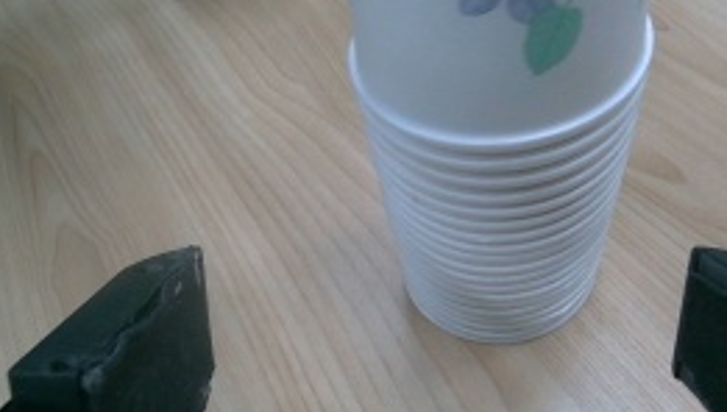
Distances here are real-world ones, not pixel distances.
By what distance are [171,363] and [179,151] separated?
0.755 feet

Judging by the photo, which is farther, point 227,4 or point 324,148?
point 227,4

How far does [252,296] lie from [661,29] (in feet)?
0.742

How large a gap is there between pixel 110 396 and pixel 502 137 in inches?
3.70

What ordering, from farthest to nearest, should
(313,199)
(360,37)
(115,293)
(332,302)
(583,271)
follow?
1. (313,199)
2. (332,302)
3. (583,271)
4. (360,37)
5. (115,293)

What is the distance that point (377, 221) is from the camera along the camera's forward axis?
250mm

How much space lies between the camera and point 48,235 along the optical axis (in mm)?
280

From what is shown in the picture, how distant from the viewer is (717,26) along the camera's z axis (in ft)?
0.921

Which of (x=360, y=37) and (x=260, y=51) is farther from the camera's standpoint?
(x=260, y=51)

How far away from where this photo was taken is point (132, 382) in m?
0.070

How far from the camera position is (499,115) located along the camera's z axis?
0.416ft

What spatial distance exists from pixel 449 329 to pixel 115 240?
0.504 feet

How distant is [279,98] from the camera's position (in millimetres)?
307

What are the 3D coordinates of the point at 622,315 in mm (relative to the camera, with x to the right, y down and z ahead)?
(90, 38, 204)

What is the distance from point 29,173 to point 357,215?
6.79 inches

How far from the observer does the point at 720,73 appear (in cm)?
26.3

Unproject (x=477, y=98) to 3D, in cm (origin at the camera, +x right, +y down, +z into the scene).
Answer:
(2.3, -2.2, 12.5)

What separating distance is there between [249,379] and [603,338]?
0.125 meters

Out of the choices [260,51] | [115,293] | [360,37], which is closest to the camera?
[115,293]

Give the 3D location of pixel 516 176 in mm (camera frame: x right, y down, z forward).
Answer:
(35, -7, 138)

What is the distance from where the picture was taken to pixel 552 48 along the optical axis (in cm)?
11.7

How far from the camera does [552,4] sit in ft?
0.361

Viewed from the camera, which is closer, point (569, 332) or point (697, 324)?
point (697, 324)
